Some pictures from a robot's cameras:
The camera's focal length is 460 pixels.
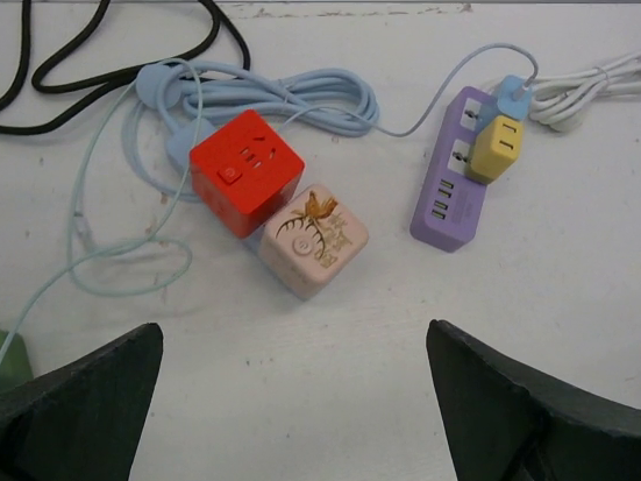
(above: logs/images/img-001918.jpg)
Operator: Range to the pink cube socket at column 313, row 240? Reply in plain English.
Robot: I'd estimate 30 cm.
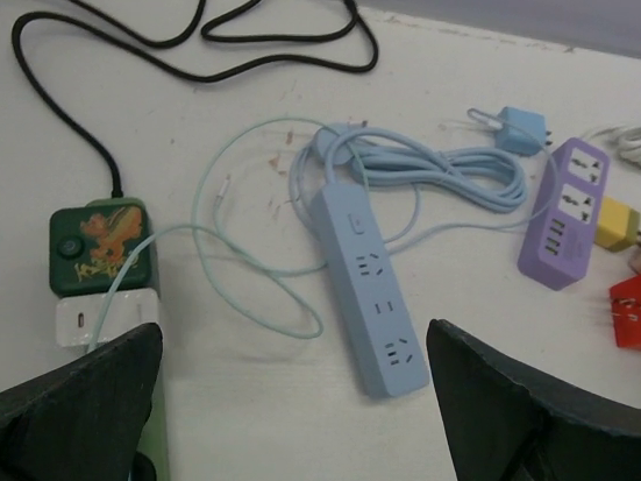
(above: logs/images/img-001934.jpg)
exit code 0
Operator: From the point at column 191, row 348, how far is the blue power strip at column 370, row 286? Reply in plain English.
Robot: They're about 14 cm apart.
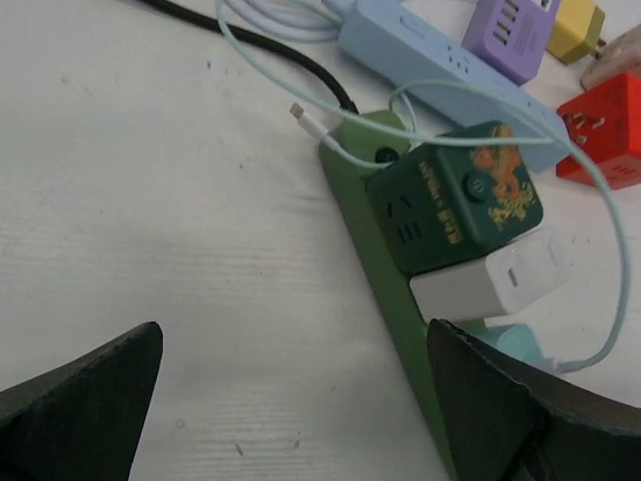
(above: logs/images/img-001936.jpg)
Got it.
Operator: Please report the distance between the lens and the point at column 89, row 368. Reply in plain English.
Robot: 10 cm or so.
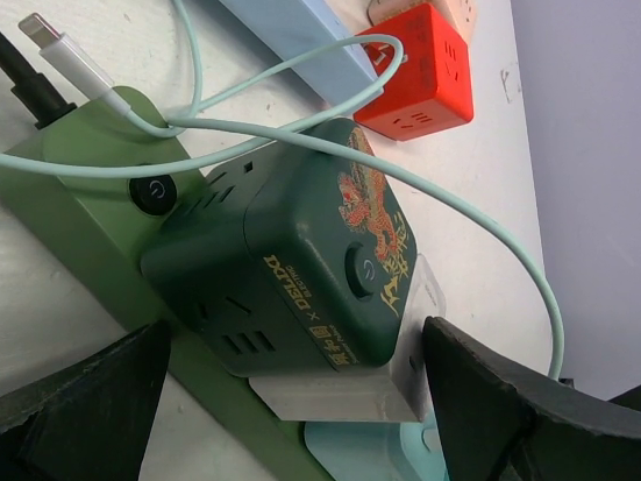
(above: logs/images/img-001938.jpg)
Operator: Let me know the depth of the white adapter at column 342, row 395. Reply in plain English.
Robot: Looks like 13 cm.
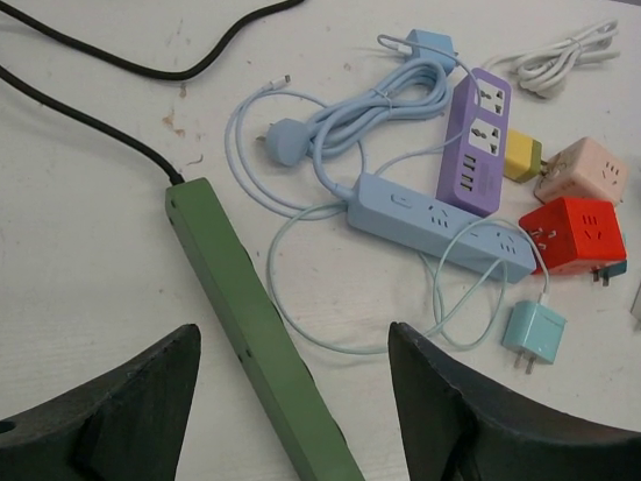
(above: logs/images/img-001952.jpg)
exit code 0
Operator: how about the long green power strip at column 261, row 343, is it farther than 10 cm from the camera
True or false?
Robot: True.
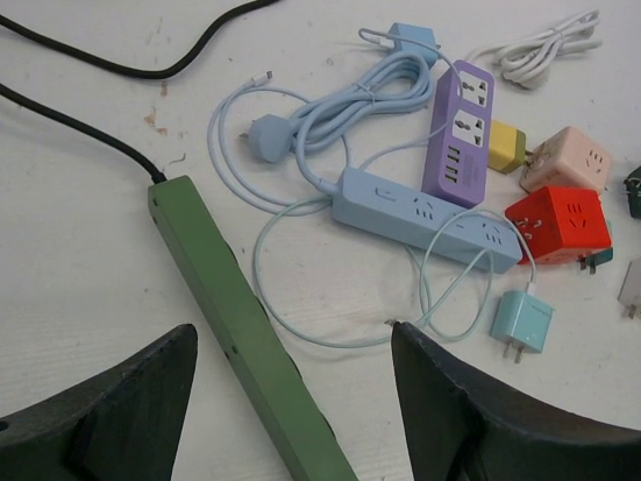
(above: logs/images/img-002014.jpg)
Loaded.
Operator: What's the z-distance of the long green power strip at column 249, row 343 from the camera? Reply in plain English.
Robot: Close to 29 cm.
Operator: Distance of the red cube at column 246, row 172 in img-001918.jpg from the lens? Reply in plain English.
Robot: Roughly 31 cm.
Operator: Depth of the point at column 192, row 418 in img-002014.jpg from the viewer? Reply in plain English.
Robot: Looks like 31 cm.
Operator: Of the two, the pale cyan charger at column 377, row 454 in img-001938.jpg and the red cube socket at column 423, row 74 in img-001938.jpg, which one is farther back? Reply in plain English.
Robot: The red cube socket is further.
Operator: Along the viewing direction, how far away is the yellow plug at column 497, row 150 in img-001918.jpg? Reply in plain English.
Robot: Close to 36 cm.
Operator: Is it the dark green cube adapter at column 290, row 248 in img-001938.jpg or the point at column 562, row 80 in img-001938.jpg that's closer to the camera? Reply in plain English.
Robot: Should be the dark green cube adapter at column 290, row 248 in img-001938.jpg.
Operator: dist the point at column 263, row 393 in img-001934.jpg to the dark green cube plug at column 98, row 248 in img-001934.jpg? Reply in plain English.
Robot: Estimated: 16 cm.
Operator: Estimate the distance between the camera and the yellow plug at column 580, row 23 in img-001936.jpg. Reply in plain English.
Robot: 34 cm from the camera.
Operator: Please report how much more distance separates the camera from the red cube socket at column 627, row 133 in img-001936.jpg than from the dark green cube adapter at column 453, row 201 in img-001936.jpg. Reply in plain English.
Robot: 10 cm more distance.
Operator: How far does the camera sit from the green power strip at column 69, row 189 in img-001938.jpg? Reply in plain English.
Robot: 12 cm from the camera.
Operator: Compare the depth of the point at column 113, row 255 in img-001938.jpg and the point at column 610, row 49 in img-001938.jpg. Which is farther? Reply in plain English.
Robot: The point at column 610, row 49 in img-001938.jpg is further away.
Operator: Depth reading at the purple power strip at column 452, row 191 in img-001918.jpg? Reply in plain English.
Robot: Roughly 40 cm from the viewpoint.
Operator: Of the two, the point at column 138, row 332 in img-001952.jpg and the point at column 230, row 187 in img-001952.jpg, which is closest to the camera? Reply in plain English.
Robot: The point at column 138, row 332 in img-001952.jpg, it seems.
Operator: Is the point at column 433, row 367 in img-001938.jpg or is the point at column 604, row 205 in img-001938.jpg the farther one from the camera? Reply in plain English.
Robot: The point at column 604, row 205 in img-001938.jpg is more distant.
